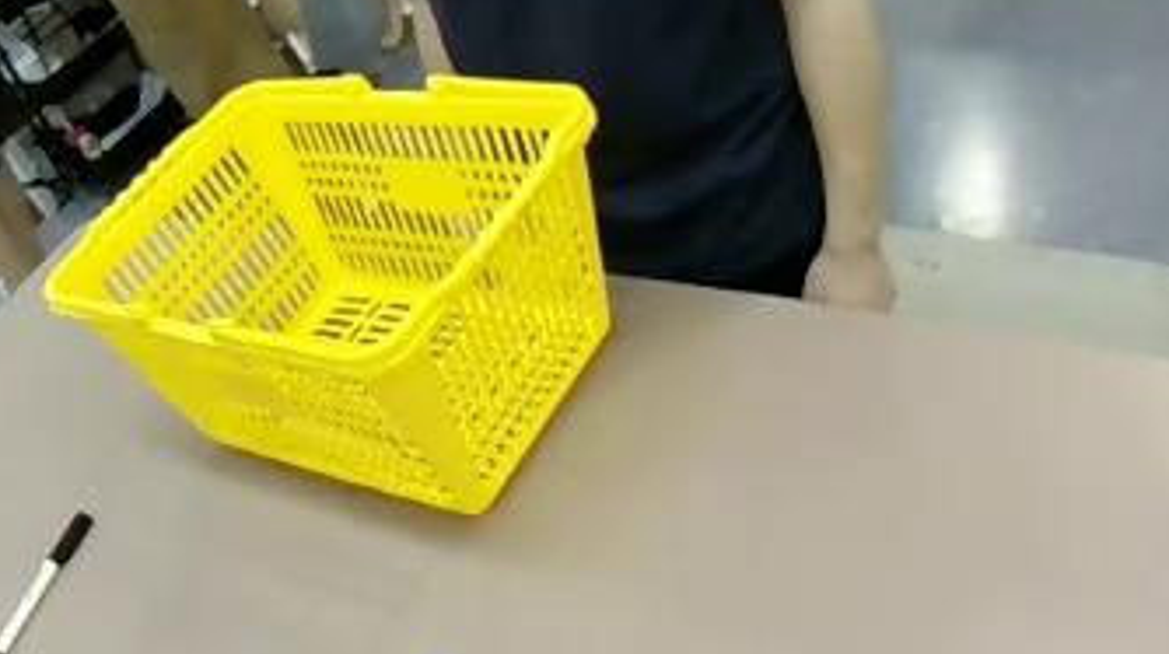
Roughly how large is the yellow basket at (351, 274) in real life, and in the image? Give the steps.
True span: about 37.3 cm
Opposite edges: (129, 189), (606, 326)
Span in pixels = sqrt((606 - 129)^2 + (326 - 189)^2) = 496 px
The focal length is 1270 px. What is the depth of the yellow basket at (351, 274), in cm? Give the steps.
Depth = focal length * true span / span in pixels = 1270 * 37.3 / 496 = 95.5 cm
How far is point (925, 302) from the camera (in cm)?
207.5
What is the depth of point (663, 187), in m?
1.03
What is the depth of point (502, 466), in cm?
81.5
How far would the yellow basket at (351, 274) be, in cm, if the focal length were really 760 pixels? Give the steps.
Depth = focal length * true span / span in pixels = 760 * 37.3 / 496 = 57.2 cm
